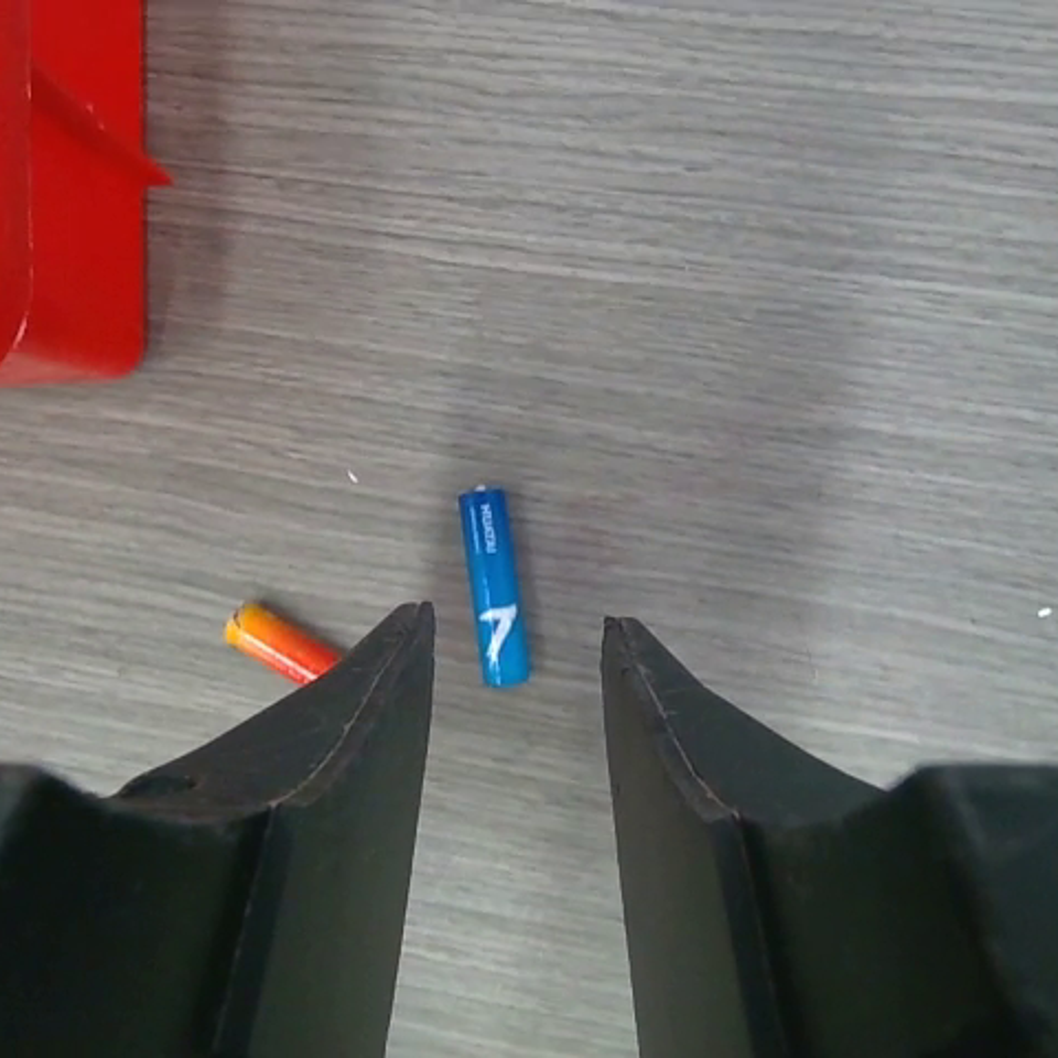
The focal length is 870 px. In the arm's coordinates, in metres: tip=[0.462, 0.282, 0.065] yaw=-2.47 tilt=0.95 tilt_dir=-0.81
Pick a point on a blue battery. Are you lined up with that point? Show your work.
Blue battery: pixel (505, 651)
Where the gripper would land, going straight down: (540, 622)
Offset right in the picture ≈ -0.007 m
Offset up in the picture ≈ -0.006 m
Picture right, in the arm's axes = (cos(yaw), sin(yaw)) = (cos(-2.47), sin(-2.47)) = (-0.783, -0.622)
Picture up, in the arm's axes = (-sin(yaw), cos(yaw)) = (0.622, -0.783)
Move = offset right × picture right + offset up × picture up = -0.007 × (-0.783, -0.622) + (-0.006) × (0.622, -0.783) = (0.002, 0.009) m
Goal = tip + move = (0.462, 0.282) + (0.002, 0.009) = (0.464, 0.291) m
Length of the move = √(0.002² + 0.009²) = 0.009 m
Lined up (within 0.02 m)? 0.009 < 0.02, so yes
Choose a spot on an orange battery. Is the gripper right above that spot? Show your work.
Orange battery: pixel (254, 629)
Where the gripper would land, going straight down: (540, 622)
Offset right in the picture ≈ -0.062 m
Offset up in the picture ≈ -0.002 m
Picture right, in the arm's axes = (cos(yaw), sin(yaw)) = (cos(-2.47), sin(-2.47)) = (-0.783, -0.622)
Picture up, in the arm's axes = (-sin(yaw), cos(yaw)) = (0.622, -0.783)
Move = offset right × picture right + offset up × picture up = -0.062 × (-0.783, -0.622) + (-0.002) × (0.622, -0.783) = (0.047, 0.040) m
Goal = tip + move = (0.462, 0.282) + (0.047, 0.040) = (0.509, 0.322) m
Length of the move = √(0.047² + 0.040²) = 0.062 m
Lined up (within 0.02 m)? 0.062 ≥ 0.02, so no
